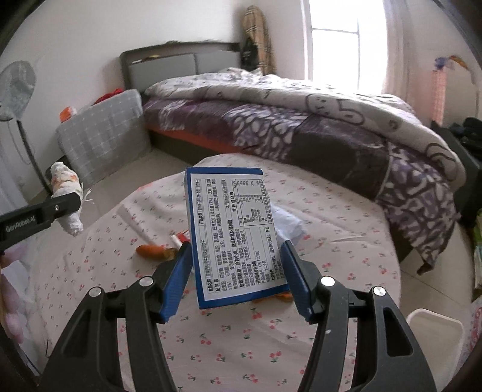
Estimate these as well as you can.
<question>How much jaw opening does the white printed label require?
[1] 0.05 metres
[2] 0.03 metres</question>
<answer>[1] 0.05 metres</answer>
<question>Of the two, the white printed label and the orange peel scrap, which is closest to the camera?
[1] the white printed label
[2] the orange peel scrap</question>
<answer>[1] the white printed label</answer>
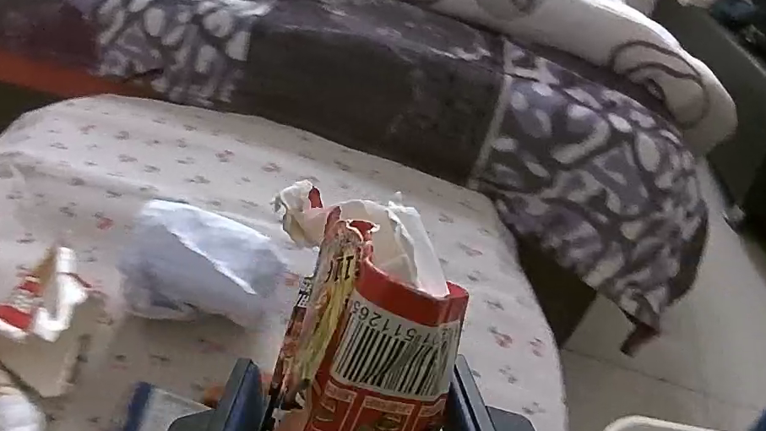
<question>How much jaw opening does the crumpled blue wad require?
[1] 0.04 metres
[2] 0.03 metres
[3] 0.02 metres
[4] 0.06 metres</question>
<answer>[4] 0.06 metres</answer>
